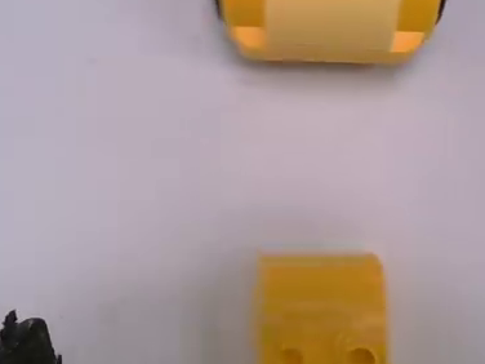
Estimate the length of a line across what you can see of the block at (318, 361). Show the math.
True size ≈ 3.0 cm
Edge pixels: (259, 362), (390, 360)
Size in the image = √((390 - 259)² + (362 - 360)²) = 131 px
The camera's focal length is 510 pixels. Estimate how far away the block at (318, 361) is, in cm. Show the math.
Depth = focal length × true size / size in the image = 510 × 3.0 / 131 = 11.7 cm
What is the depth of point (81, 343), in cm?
13.9
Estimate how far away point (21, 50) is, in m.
0.15
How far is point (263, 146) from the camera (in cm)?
14.6
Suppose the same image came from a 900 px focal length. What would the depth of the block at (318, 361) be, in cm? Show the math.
Depth = focal length × true size / size in the image = 900 × 3.0 / 131 = 20.6 cm
